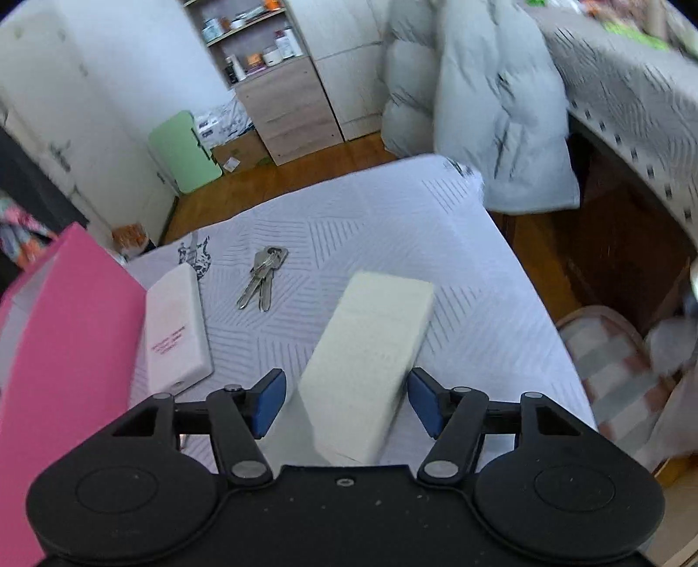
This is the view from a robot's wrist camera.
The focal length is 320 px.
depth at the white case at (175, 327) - 21.9 centimetres
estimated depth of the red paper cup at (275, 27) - not in view
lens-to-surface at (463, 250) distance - 19.4 centimetres
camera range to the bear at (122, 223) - not in the image
